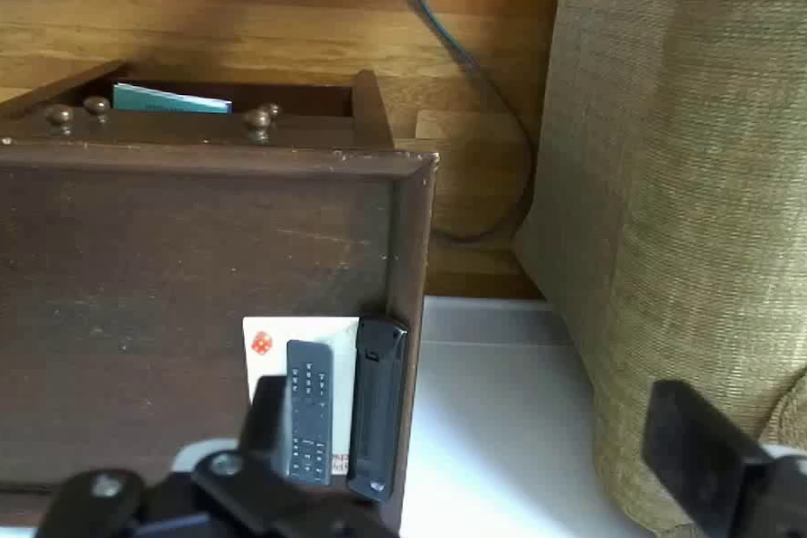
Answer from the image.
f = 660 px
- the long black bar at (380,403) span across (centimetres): 4.7
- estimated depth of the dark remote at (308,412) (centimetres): 64.7
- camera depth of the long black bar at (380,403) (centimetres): 63.1
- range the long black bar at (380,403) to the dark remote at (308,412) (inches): 2.8
